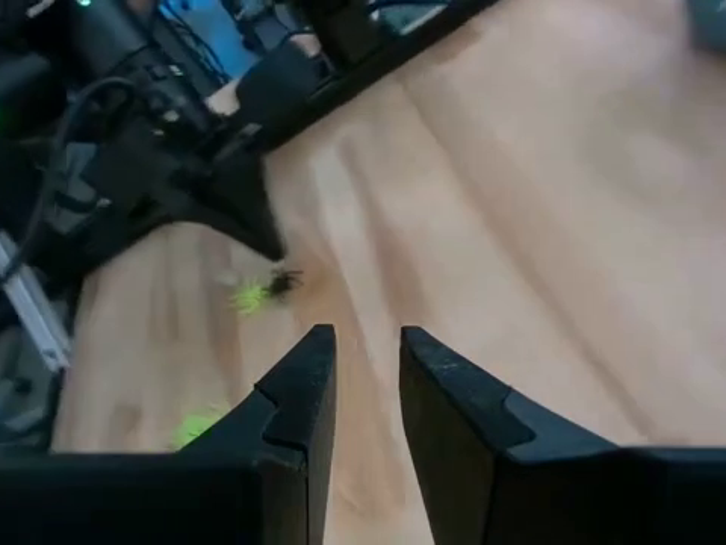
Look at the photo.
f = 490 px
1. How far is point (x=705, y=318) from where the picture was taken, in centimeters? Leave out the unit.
21.5
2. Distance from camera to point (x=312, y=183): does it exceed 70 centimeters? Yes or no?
No.
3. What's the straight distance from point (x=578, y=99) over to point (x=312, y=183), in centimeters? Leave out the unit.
19.8
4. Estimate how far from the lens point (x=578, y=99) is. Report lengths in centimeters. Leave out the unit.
31.3
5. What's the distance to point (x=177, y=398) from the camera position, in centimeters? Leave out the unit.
33.7
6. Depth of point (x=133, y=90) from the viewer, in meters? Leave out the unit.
0.282
